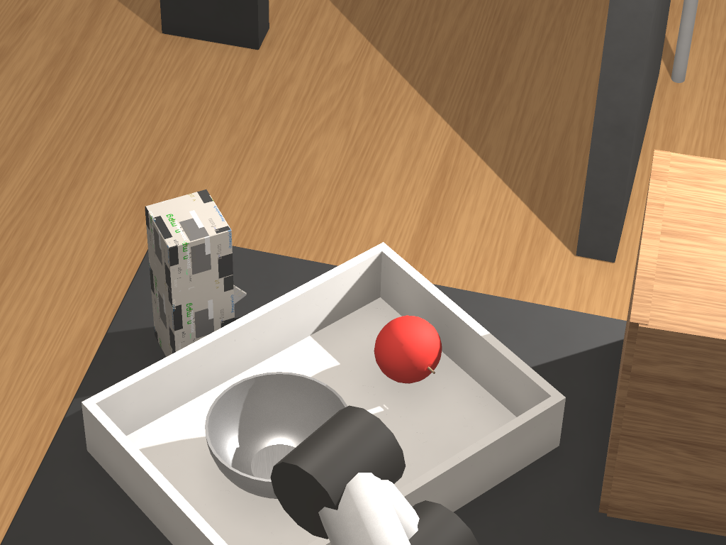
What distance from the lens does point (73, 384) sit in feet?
10.662

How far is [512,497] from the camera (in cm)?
198.5

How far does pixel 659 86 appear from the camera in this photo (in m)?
3.879

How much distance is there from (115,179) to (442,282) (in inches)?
26.36

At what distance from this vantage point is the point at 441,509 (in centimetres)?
167.2

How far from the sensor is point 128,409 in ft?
6.592

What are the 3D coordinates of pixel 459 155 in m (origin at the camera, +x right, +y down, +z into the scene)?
(0.186, -0.227, 3.710)

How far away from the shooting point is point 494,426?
2.052m

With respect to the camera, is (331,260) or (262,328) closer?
(262,328)

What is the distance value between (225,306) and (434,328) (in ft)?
0.779

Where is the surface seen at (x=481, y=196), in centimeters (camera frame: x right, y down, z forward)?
(22.5, -14.4, 362.3)

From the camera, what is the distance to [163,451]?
79.43 inches

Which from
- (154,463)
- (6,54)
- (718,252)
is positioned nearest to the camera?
(718,252)

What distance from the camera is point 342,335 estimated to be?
214.8cm

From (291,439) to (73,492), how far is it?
0.233 meters

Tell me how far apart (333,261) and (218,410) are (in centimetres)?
150.6

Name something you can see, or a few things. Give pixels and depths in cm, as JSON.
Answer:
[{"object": "box", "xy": [189, 270], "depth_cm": 199.9}]

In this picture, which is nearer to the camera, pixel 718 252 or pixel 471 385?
pixel 718 252
